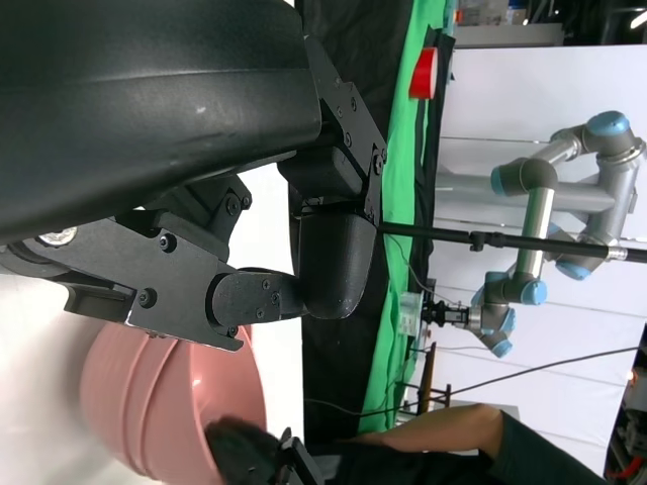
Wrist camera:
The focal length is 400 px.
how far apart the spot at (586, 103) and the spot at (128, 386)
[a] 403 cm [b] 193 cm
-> b
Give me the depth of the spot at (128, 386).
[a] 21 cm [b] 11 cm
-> a
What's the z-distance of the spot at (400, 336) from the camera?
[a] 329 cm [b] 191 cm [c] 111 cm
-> c
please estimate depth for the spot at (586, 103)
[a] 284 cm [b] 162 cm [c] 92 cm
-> b
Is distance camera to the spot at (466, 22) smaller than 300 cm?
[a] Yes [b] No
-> b
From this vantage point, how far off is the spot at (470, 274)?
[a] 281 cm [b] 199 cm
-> b
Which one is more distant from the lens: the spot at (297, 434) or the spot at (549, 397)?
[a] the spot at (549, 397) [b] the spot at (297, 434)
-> a
